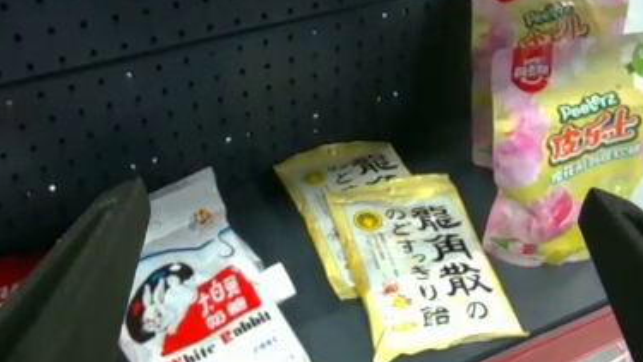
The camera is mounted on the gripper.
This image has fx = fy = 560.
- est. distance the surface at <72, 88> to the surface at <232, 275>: 0.21 metres.
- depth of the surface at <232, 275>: 0.45 metres.
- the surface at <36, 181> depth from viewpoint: 0.51 metres.
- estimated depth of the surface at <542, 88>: 0.45 metres.
